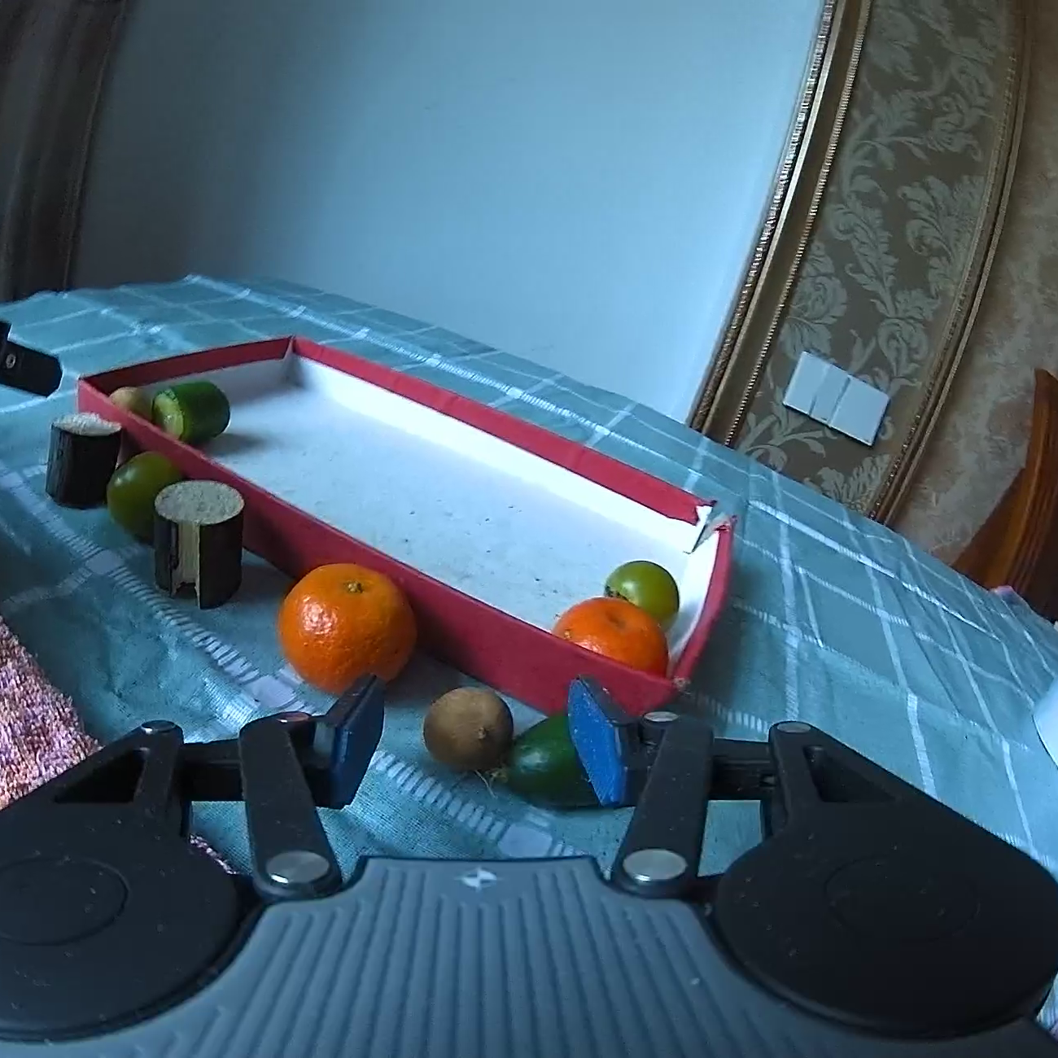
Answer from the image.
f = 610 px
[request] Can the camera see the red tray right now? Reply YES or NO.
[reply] YES
